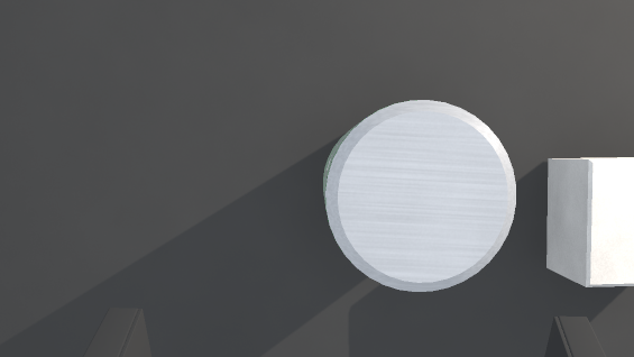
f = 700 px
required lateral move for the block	Right
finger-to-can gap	0.082 m
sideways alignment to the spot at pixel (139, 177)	0.107 m to the left
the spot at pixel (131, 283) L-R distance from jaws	0.113 m to the left
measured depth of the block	0.307 m
